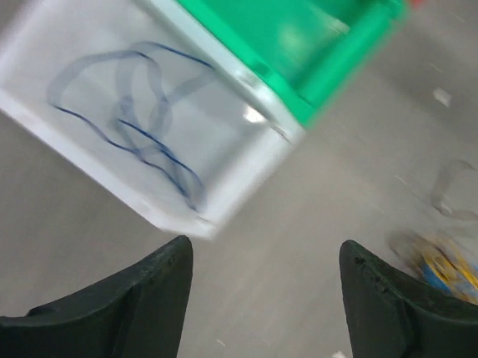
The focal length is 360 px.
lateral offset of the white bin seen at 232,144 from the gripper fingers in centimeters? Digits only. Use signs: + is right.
-3.0
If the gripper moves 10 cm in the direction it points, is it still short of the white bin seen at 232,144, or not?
Yes
